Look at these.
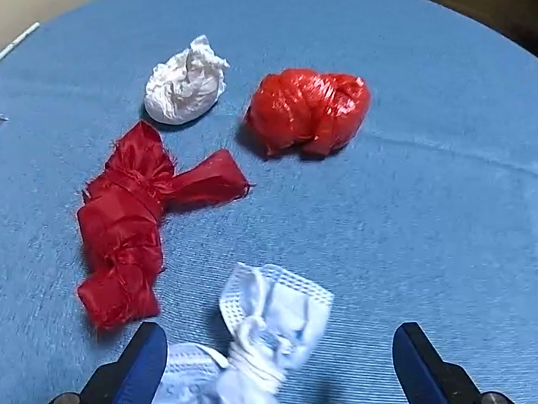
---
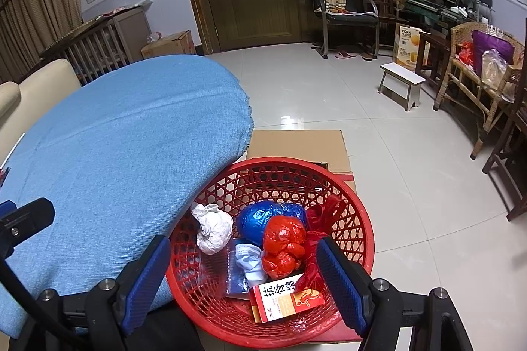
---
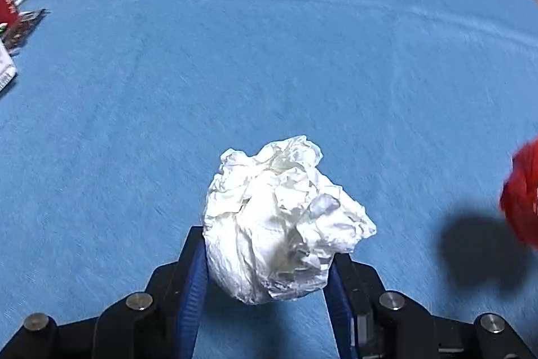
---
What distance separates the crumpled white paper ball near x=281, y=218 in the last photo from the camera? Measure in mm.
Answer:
102 millimeters
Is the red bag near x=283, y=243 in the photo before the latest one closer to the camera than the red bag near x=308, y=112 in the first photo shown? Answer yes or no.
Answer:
No
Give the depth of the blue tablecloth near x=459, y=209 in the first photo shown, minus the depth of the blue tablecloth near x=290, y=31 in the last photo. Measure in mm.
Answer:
-84 millimeters
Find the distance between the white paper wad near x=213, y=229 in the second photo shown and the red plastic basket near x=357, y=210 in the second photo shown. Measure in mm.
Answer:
174 millimeters
